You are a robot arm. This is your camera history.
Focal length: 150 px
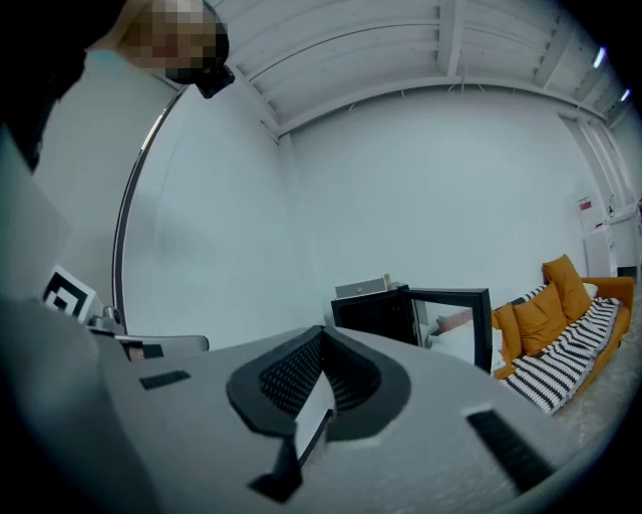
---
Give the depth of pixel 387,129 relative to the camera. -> 1037 mm
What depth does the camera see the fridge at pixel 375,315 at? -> 718 mm
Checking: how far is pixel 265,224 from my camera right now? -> 934 mm
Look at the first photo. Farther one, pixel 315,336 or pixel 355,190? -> pixel 355,190
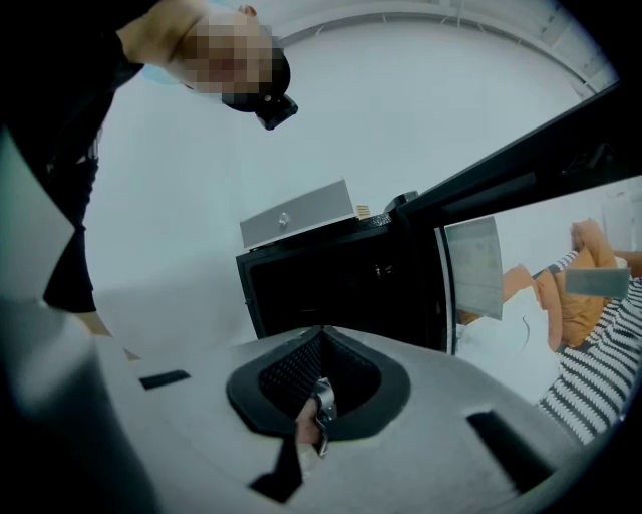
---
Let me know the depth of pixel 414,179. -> 488 mm
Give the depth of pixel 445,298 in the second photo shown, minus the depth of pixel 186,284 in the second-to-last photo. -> -258 mm
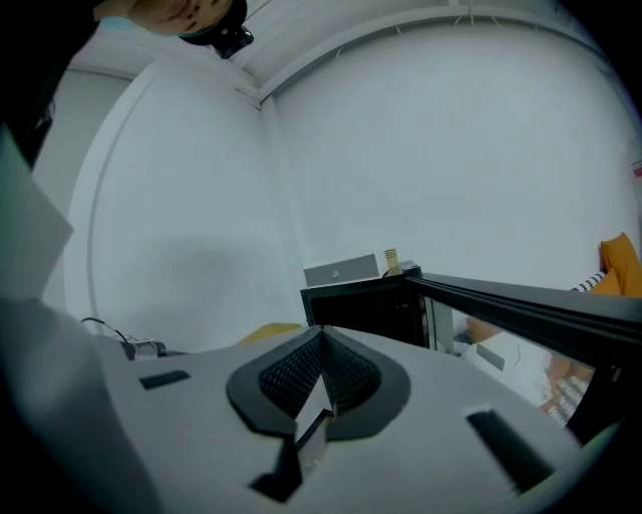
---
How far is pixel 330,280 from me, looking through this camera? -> 456 mm
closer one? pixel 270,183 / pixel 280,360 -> pixel 280,360
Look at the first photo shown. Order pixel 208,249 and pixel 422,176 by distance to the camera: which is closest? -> pixel 208,249
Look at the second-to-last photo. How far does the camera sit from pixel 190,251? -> 480 mm
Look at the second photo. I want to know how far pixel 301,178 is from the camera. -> 598 mm
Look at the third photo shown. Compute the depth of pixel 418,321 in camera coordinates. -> 292 mm
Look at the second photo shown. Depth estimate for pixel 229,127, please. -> 687 mm
